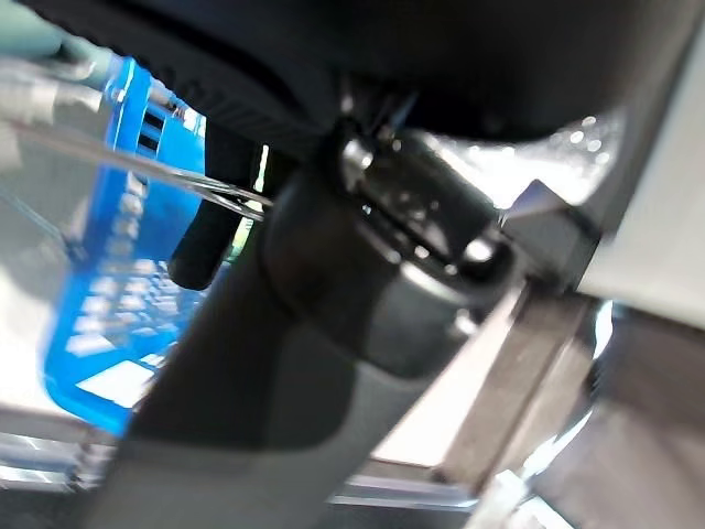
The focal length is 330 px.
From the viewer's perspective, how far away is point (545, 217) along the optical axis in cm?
62.3

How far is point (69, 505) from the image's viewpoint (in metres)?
0.404

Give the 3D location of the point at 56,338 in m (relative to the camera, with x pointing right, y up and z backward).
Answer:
(-0.260, -0.048, -0.287)

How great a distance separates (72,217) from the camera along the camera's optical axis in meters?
0.440

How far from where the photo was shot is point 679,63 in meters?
0.653

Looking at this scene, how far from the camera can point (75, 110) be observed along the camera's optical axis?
41.2 centimetres

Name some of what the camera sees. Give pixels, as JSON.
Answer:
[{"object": "basket", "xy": [109, 299]}]

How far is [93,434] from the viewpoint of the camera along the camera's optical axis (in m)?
0.463

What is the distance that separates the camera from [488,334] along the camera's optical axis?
888 mm

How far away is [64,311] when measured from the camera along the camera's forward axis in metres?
0.287
